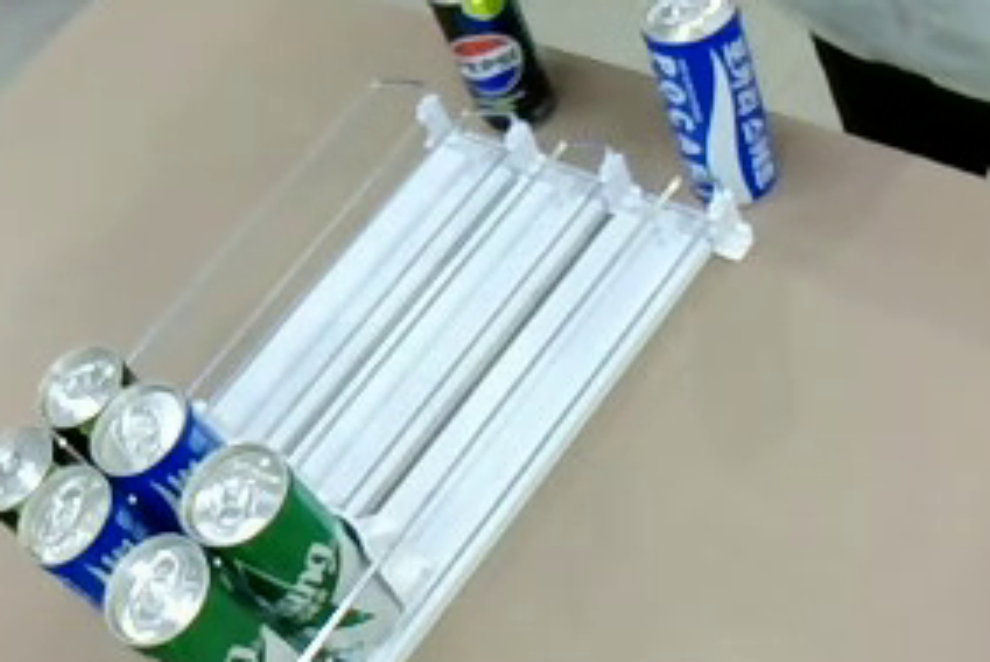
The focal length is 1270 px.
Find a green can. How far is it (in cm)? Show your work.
Pixel: (264, 527)
Edges: (248, 593), (332, 513)
Size in the image = √((332 − 248)² + (593 − 513)²) = 116 px
Actual size ≈ 5.1 cm
Depth = focal length × actual size / size in the image = 1270 × 5.1 / 116 = 55.8 cm
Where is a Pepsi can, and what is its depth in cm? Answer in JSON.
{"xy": [474, 1], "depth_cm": 72.5}
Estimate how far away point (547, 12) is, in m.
2.313
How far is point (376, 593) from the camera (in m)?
0.610
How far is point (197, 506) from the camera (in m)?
0.541
